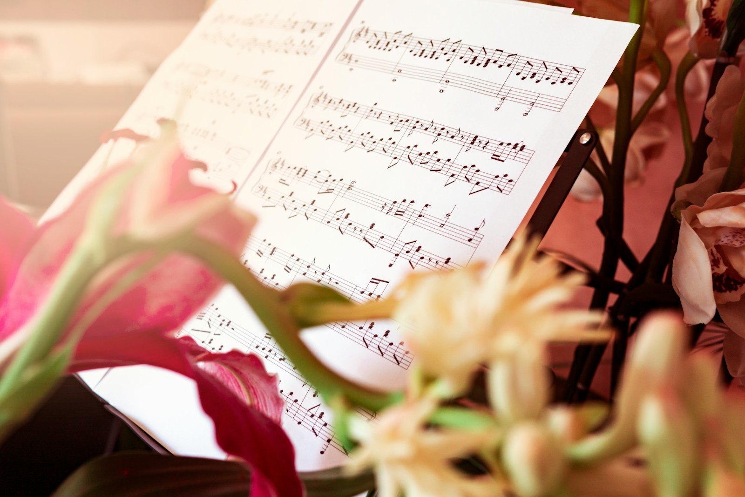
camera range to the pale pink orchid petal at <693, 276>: 24.8 in.
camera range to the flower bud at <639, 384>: 12.0 in.
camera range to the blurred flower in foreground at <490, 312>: 12.2 in.
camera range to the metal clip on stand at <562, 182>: 25.9 in.
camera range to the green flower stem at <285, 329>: 14.6 in.
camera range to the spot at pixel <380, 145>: 31.1 in.
